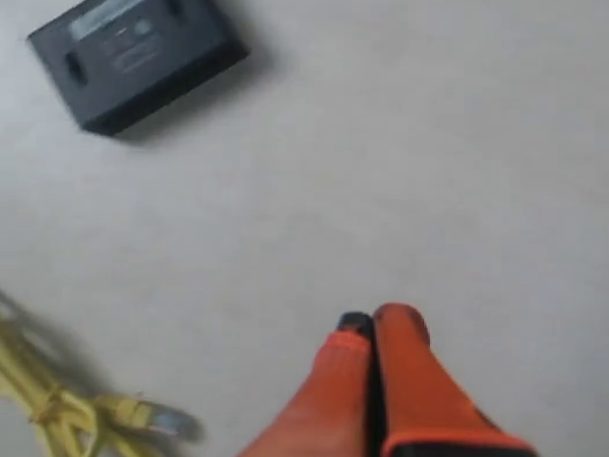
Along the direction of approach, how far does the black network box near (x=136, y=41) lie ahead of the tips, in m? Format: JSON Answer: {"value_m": 0.166}
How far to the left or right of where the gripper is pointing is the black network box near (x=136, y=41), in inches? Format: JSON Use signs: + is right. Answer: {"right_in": -4.1}
